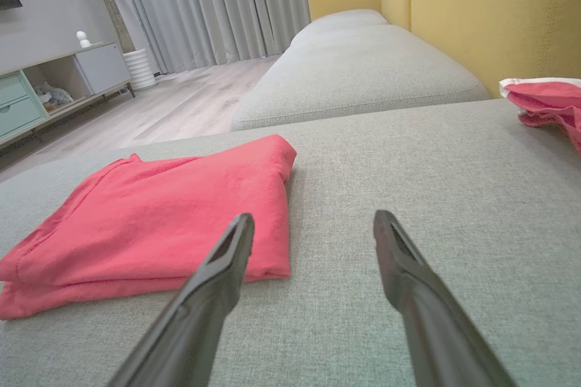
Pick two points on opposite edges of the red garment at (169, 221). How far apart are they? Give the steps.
Physical size ≈ 20.6 cm
Endpoints: (15, 245), (288, 204)
Size in pixels = √((288 − 15)² + (245 − 204)²) = 276 px
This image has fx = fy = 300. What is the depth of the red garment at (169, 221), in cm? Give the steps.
Depth = focal length × physical size / size in pixels = 300 × 20.6 / 276 = 22.4 cm
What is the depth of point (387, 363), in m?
0.15
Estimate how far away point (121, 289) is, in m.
0.20
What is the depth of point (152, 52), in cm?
363.0
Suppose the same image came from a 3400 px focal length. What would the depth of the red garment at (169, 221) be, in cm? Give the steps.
Depth = focal length × physical size / size in pixels = 3400 × 20.6 / 276 = 253.8 cm
